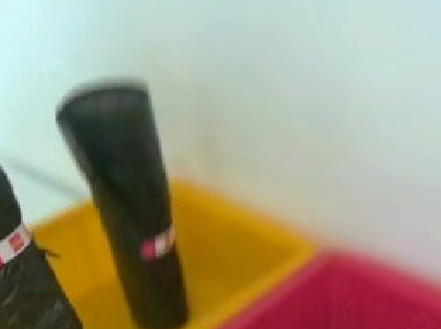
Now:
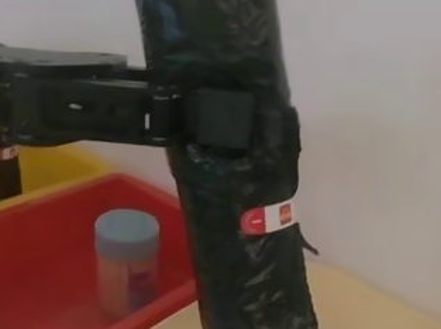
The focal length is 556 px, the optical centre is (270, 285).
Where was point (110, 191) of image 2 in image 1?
[315, 292]
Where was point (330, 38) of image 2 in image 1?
out of view
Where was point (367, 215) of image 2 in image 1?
out of view
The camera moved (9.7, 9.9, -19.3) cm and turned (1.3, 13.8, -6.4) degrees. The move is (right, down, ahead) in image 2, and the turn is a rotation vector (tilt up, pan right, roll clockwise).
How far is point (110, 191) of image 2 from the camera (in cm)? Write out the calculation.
Match in image 1: (315, 292)
Lens distortion: small
Without the rotation = (315, 292) rotated by (-1.3, -13.8, 6.4) degrees = (179, 302)
Disparity in y = 302 − 191 = 111 px
Pixels from centre = 302 − 285 = 17 px
Depth = (focal length × move down − pixels from centre × move ahead) / disparity = (556 × 9.9 − 17 × (-19.3)) / 111 = (5504.4 − (-328.1)) / 111 = 5832.5 / 111 = 52.5 cm
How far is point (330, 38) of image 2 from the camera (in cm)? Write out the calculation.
Match in image 1: out of view, so can't triangulate
Depth by eye ≈ 38.2 cm
